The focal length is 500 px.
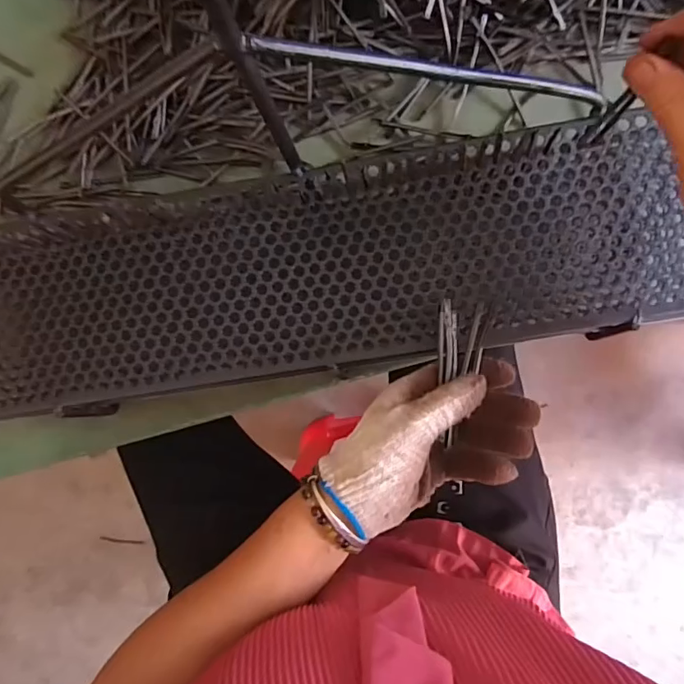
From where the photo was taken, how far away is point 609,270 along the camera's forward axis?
34.2cm

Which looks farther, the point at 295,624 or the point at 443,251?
the point at 443,251

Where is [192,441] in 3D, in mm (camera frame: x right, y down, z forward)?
(-184, 126, 619)

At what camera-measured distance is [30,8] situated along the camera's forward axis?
50.0 centimetres

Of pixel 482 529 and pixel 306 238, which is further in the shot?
pixel 482 529

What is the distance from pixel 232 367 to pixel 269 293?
6.2 cm

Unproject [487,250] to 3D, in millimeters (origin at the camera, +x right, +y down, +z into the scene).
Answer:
(104, -64, 357)

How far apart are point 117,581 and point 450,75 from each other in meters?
1.233

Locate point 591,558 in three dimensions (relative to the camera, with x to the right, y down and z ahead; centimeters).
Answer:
(53.5, 46.4, 99.9)

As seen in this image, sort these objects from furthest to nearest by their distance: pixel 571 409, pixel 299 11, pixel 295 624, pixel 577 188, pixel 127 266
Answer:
pixel 571 409 > pixel 299 11 > pixel 127 266 > pixel 577 188 > pixel 295 624

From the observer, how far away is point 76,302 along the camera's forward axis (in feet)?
1.285

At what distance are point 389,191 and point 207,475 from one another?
438 millimetres

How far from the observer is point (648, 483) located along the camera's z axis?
96.9cm

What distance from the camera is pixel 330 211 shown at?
1.225ft

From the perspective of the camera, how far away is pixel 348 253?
0.371 m

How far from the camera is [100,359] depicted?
0.384 m

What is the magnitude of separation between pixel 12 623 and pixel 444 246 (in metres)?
1.329

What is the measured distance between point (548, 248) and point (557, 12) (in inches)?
8.45

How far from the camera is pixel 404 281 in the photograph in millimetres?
363

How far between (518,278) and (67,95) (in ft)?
1.421

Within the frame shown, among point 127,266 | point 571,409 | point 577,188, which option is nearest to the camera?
point 577,188

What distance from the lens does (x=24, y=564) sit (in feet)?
3.621

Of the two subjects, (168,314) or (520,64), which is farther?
(520,64)
